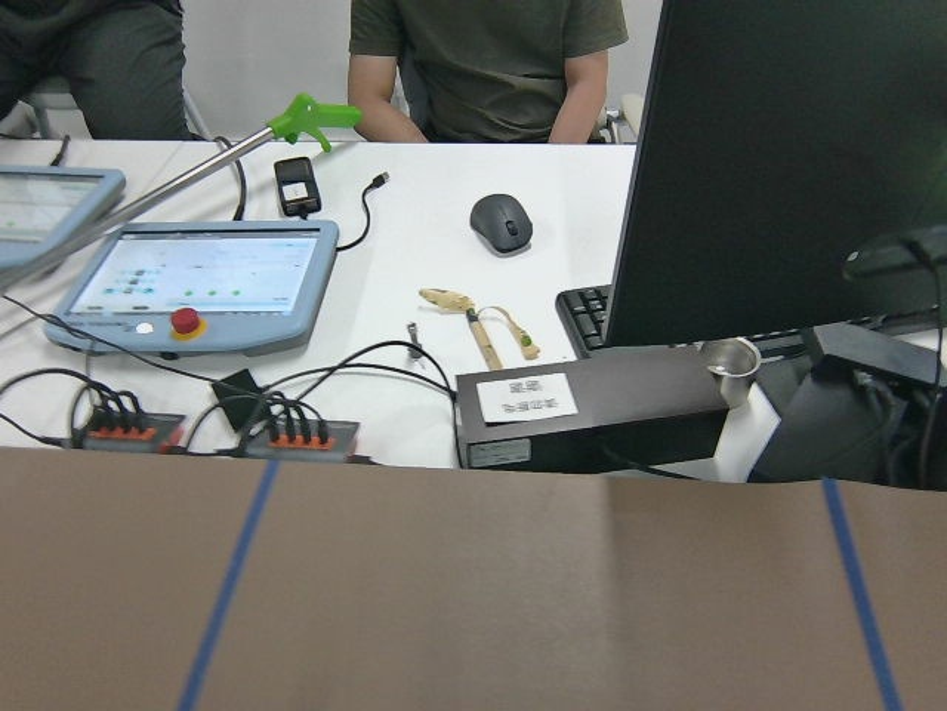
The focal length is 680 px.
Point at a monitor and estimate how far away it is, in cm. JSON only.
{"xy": [799, 165], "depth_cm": 43.1}
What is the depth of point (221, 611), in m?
0.432
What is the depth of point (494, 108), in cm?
130.1
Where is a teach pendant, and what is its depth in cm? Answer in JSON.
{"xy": [193, 282], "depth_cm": 79.6}
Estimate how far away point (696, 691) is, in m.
0.387
